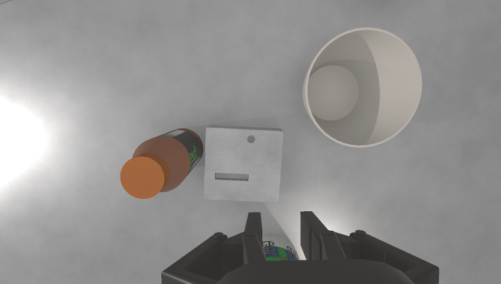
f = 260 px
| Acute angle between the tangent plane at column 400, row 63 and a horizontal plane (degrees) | 81 |
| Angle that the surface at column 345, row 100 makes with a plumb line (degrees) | 90 |
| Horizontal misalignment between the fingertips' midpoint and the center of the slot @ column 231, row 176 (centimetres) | 3.6 |
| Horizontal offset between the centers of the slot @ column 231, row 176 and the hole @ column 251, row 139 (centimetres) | 4.4 |
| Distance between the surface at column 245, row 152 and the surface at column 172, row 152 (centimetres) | 8.5 |
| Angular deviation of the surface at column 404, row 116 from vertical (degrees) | 7 |
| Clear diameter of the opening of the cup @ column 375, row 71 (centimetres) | 9.1 |
